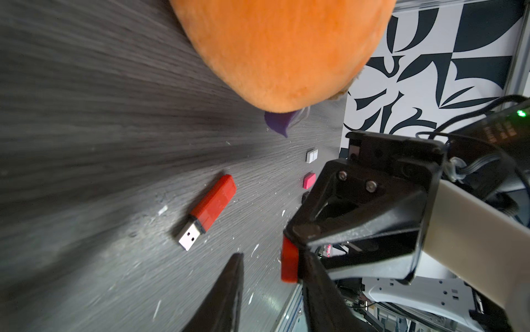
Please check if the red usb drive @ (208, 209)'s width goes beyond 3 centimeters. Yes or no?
no
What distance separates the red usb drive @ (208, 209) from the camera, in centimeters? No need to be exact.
~12 centimeters
